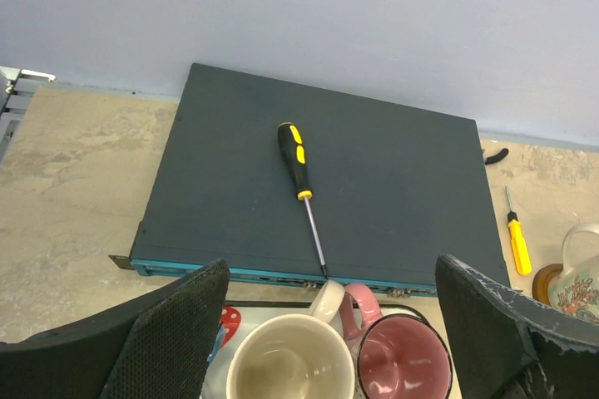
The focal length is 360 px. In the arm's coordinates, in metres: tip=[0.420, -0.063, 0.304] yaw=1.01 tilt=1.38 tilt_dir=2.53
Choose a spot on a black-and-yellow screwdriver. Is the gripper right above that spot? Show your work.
Black-and-yellow screwdriver: pixel (292, 150)
Going straight down, the gripper lands at: (276, 356)
Gap right in the image: about -0.011 m, after correcting for the viewing angle (in raw pixels, the point is right of the landing spot)
Gap up in the image: about 0.226 m
Image right, in the arm's axes = (cos(yaw), sin(yaw)) = (cos(1.01), sin(1.01)) = (0.532, 0.847)
Image up, in the arm's axes = (-sin(yaw), cos(yaw)) = (-0.847, 0.532)
Move = gap right * image right + gap up * image up = -0.011 * (0.532, 0.847) + 0.226 * (-0.847, 0.532) = (-0.197, 0.111) m
New position = tip + move = (0.420, -0.063) + (-0.197, 0.111) = (0.223, 0.048) m
Length of the move = sqrt((-0.197)^2 + 0.111^2) = 0.226 m
Lined up (within 0.02 m)? 0.226 >= 0.02, so no
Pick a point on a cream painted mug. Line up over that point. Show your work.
Cream painted mug: pixel (598, 293)
Going straight down, the gripper lands at: (276, 356)
Gap right in the image: about 0.368 m
Gap up in the image: about 0.074 m
Image right, in the arm's axes = (cos(yaw), sin(yaw)) = (cos(1.01), sin(1.01)) = (0.532, 0.847)
Image up, in the arm's axes = (-sin(yaw), cos(yaw)) = (-0.847, 0.532)
Move = gap right * image right + gap up * image up = 0.368 * (0.532, 0.847) + 0.074 * (-0.847, 0.532) = (0.133, 0.351) m
New position = tip + move = (0.420, -0.063) + (0.133, 0.351) = (0.553, 0.288) m
Length of the move = sqrt(0.133^2 + 0.351^2) = 0.375 m
Lined up to begin with (within 0.02 m)? 0.375 >= 0.02, so no
